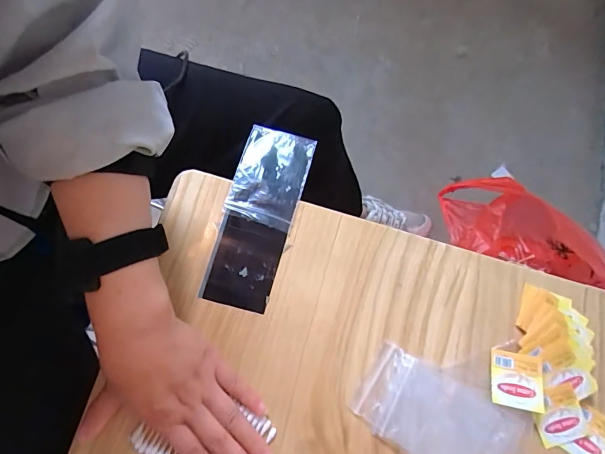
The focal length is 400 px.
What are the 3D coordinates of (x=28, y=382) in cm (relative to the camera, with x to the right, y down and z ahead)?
(-24.7, 13.9, 33.9)

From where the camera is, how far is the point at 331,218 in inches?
15.22

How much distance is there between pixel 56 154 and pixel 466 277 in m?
0.350

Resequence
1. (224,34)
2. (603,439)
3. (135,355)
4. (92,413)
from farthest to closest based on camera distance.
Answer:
(224,34)
(603,439)
(92,413)
(135,355)

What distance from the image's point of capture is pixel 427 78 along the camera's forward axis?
43.28 inches

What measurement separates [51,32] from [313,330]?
285 millimetres

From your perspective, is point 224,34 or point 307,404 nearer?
point 307,404

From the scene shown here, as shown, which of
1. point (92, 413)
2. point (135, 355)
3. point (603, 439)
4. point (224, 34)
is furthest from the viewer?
point (224, 34)

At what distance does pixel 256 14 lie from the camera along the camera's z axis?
112.8cm

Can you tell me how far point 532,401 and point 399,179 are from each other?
26.39 inches

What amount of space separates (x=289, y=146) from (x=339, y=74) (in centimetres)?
74.5

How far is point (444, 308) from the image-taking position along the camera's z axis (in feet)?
1.248

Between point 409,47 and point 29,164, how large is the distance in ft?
3.435

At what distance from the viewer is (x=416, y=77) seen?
109.0 centimetres

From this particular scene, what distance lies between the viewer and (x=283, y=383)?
340 millimetres

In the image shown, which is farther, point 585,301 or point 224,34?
point 224,34

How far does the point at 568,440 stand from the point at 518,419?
0.050 m

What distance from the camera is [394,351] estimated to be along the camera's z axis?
35.8 cm

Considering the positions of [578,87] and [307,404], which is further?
[578,87]

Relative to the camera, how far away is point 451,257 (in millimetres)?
394

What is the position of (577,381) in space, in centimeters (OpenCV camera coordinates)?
(22.4, 12.7, 36.7)

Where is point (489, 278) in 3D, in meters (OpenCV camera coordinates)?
(0.168, 0.046, 0.395)

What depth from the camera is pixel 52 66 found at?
0.665ft
